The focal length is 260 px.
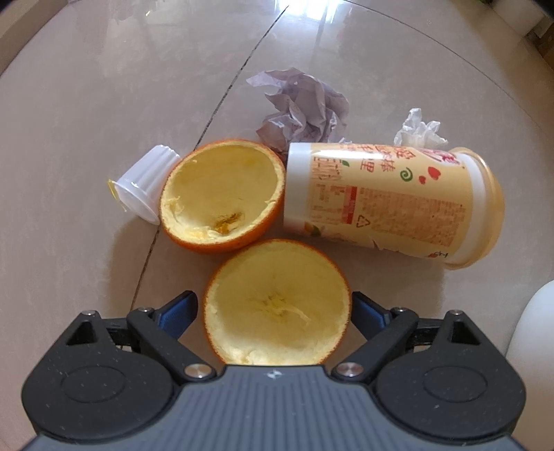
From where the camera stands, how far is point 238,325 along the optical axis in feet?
0.418

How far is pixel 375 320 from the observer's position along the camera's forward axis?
0.107 metres

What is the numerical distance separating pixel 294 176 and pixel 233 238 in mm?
44

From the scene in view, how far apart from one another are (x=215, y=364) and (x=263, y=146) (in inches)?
5.77

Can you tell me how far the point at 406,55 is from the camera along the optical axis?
0.234m

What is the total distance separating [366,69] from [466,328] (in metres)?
0.255

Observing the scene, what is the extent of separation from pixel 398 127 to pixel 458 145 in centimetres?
8.0

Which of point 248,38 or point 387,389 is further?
point 248,38

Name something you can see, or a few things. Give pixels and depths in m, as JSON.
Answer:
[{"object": "floor", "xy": [86, 104], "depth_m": 0.187}, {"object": "tissue", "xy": [419, 132], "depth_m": 0.171}, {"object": "small white cup", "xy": [142, 187], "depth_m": 0.140}]

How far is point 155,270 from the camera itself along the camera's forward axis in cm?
16.5

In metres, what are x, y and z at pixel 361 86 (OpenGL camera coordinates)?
(0.083, 0.143, -0.211)

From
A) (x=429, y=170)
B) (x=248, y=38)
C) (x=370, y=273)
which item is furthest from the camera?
(x=248, y=38)

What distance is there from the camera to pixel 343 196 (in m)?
0.125

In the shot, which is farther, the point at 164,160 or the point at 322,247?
the point at 322,247

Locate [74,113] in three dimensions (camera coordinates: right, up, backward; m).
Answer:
(-0.210, 0.125, -0.184)

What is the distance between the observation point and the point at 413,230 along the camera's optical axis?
0.411 feet

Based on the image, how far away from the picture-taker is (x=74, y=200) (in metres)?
0.168

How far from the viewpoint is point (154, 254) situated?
167mm
